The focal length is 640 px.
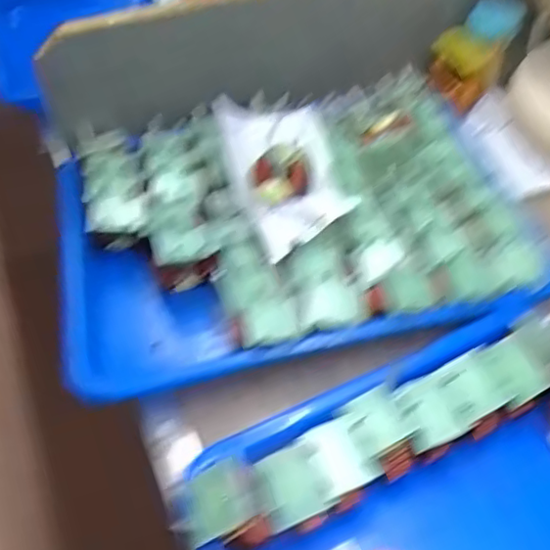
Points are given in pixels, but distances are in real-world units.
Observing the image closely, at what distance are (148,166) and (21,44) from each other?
387mm

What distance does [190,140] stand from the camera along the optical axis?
494mm

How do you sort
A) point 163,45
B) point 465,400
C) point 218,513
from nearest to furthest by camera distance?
point 218,513 → point 465,400 → point 163,45

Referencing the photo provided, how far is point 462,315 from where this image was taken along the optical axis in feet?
1.300

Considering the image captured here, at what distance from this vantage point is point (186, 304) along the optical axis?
45.6 centimetres

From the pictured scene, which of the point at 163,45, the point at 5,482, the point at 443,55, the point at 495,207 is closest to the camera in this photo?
the point at 495,207

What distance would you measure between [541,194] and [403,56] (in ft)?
0.550

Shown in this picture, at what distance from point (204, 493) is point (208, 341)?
0.121 meters

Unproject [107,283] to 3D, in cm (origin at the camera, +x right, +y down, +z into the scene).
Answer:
(-11.8, 0.6, 45.3)

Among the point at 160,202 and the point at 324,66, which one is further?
the point at 324,66

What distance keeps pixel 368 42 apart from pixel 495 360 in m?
0.286

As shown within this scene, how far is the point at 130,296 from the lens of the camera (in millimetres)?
456

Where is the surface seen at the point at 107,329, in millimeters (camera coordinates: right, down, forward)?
(-109, 35, 420)

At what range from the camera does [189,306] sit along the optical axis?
1.493 feet

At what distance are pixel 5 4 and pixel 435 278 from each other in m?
0.574

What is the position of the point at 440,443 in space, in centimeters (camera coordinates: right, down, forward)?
(8.8, 9.0, 33.7)

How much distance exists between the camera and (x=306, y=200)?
436 mm

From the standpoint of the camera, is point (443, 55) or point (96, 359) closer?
point (96, 359)

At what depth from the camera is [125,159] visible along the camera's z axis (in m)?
0.484

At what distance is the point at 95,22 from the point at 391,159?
23.8 cm

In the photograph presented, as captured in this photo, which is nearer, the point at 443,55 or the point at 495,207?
the point at 495,207

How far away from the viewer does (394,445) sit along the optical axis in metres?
0.332

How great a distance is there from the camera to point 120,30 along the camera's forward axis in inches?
18.36
